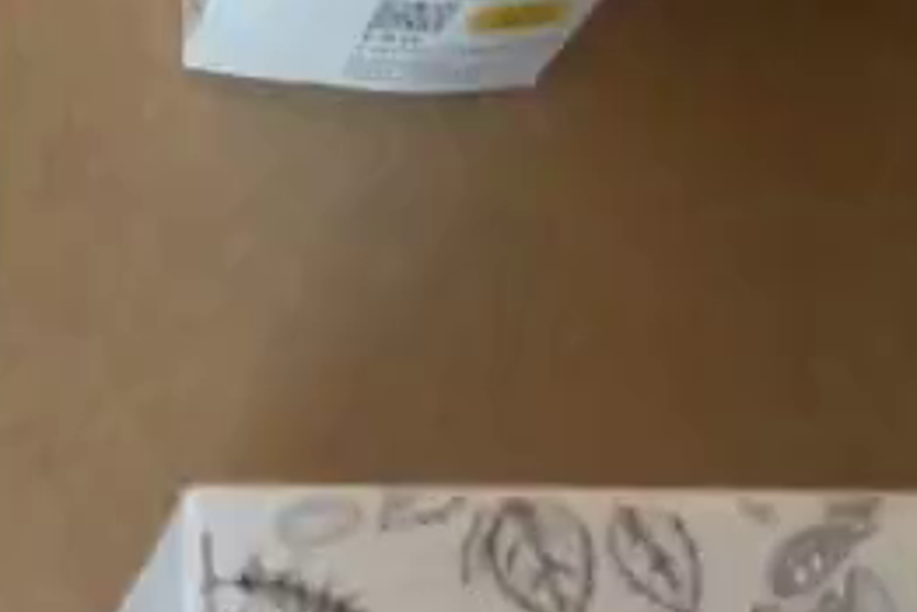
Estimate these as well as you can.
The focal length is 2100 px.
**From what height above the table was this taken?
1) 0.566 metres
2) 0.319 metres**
2)

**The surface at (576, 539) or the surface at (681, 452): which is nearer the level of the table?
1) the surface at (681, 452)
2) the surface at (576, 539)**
1)

